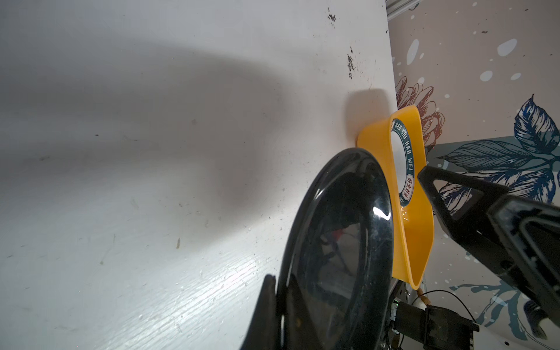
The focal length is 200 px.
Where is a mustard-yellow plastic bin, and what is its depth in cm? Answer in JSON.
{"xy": [413, 216], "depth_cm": 56.6}
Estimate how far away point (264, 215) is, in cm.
24.4
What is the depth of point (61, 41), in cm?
13.4
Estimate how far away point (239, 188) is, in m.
0.221
